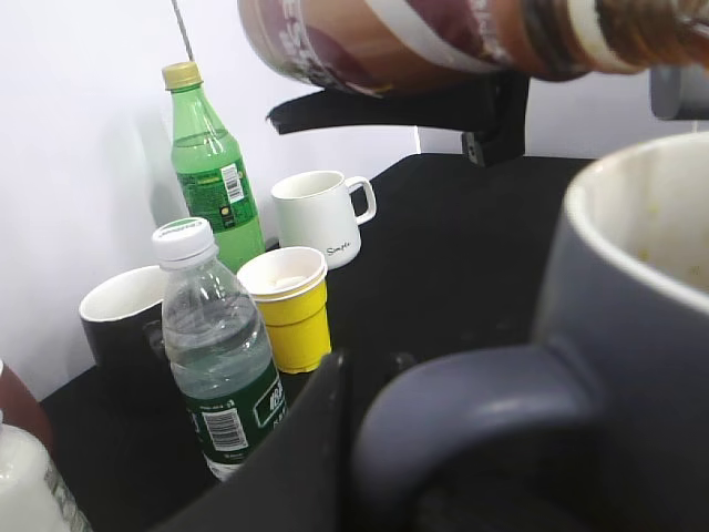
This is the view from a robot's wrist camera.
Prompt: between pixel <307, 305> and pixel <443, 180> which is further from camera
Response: pixel <443, 180>

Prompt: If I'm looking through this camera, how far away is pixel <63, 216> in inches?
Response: 18.9

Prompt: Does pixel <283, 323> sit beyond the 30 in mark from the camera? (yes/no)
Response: no

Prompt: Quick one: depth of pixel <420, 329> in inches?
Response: 18.1

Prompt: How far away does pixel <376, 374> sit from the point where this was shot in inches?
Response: 16.5

